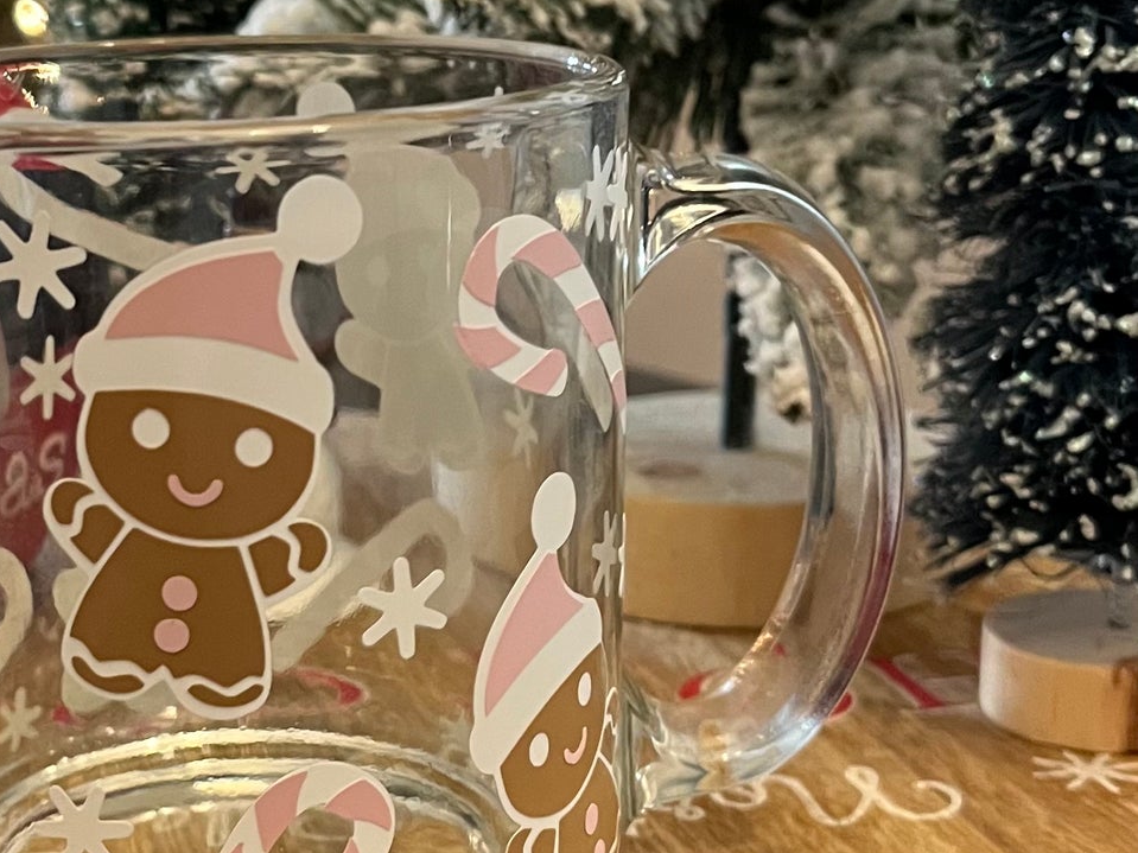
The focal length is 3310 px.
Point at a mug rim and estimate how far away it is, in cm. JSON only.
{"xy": [202, 133], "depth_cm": 29.4}
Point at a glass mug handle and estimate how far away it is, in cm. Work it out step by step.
Location: (834, 492)
Edges: (779, 766), (792, 188)
Apparent span = √((792 − 779)² + (766 − 188)²) = 578 px
Physical span ≈ 6.0 cm
Depth = focal length × physical span / apparent span = 3310 × 6.0 / 578 = 34.4 cm
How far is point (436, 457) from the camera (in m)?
0.321
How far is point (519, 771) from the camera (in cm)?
31.2
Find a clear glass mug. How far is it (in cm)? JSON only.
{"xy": [266, 545], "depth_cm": 30.3}
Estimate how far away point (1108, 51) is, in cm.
37.5
